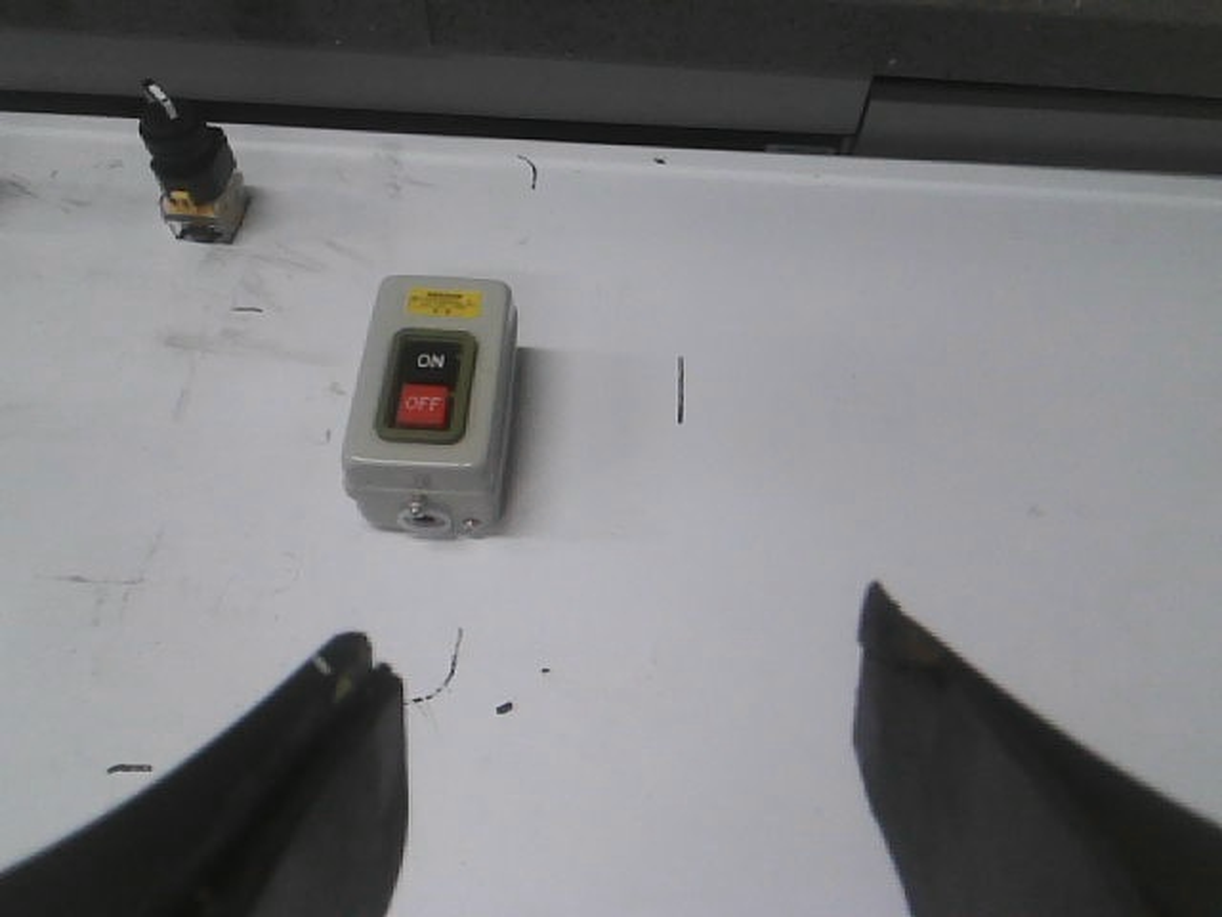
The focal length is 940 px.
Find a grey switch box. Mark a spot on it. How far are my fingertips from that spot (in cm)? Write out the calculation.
Where the fingertips would meet: pixel (629, 694), depth ≈ 11.7 cm
Grey switch box: pixel (426, 440), depth ≈ 34.3 cm
Forward = object depth − fingertip depth = 34.3 − 11.7 = 22.6 cm
Right of the fingertips ≈ -6.8 cm
Down from the fingertips ≈ -3.0 cm
Distance = √(forward² + right² + down²) = √(22.6² + (-6.8)² + (-3.0)²) = 23.8 cm
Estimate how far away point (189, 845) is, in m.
0.07
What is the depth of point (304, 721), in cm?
8.9
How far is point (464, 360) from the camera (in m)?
0.36
